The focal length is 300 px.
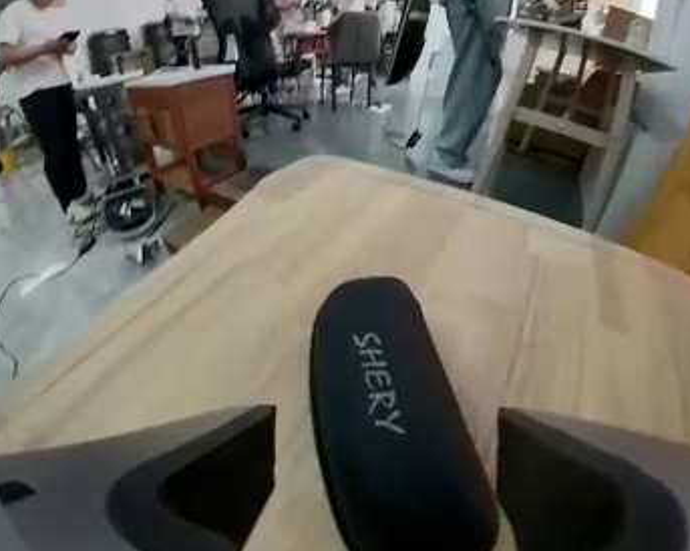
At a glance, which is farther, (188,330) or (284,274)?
(284,274)

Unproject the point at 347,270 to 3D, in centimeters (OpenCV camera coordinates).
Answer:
(0.2, -0.4, 25.5)

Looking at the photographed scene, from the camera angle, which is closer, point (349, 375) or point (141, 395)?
point (349, 375)

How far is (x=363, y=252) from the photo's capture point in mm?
273

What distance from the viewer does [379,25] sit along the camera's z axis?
5.924 feet

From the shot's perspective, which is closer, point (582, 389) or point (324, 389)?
point (324, 389)

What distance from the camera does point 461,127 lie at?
47.72 inches

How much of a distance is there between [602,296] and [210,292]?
13.55 inches

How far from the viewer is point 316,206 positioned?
1.098ft

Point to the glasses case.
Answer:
(393, 415)

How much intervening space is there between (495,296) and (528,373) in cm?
7.1

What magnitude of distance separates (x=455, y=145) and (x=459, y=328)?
4.325ft

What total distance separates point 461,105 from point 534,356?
130.5 cm

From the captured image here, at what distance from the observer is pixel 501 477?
79mm

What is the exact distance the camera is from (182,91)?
120.0cm

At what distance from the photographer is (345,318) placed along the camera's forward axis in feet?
0.491

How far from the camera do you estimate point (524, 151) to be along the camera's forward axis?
165.8 cm

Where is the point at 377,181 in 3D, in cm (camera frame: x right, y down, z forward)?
(4.1, -12.1, 38.1)
